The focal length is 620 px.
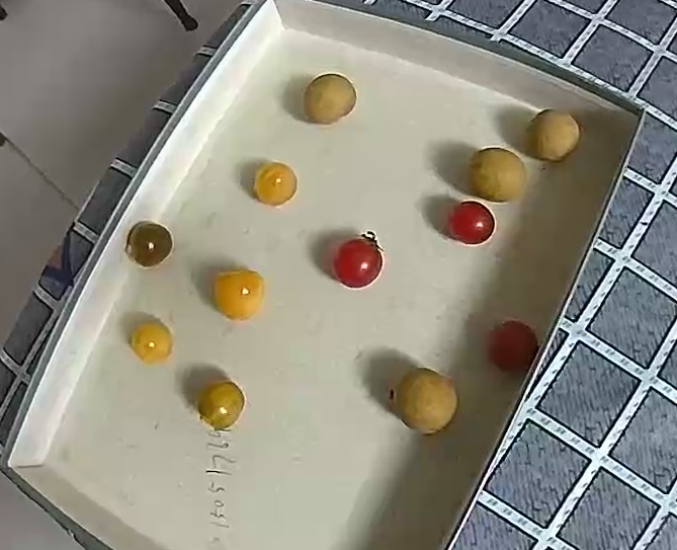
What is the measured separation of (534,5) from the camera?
1.076ft

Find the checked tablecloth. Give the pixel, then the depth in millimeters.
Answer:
(670, 424), 245 millimeters

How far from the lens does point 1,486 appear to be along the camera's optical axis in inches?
36.09

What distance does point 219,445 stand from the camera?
0.280 m

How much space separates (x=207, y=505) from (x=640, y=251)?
0.777 ft

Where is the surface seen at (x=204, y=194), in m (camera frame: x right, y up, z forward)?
(-0.070, 0.044, 0.324)

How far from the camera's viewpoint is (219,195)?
0.322m

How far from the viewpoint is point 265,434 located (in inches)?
10.91

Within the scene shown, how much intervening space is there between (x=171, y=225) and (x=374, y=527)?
18.5 cm

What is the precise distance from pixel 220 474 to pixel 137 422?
5.2cm

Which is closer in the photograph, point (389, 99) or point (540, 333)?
point (540, 333)

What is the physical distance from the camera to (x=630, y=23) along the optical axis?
0.313 m

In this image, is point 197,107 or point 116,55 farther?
point 116,55

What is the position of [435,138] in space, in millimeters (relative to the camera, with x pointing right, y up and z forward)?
(47, 70, 308)

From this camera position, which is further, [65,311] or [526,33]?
[526,33]

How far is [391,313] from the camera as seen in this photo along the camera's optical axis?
0.927ft

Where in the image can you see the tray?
[41, 444]

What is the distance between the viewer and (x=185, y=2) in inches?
44.83

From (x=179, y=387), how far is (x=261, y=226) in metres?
0.088
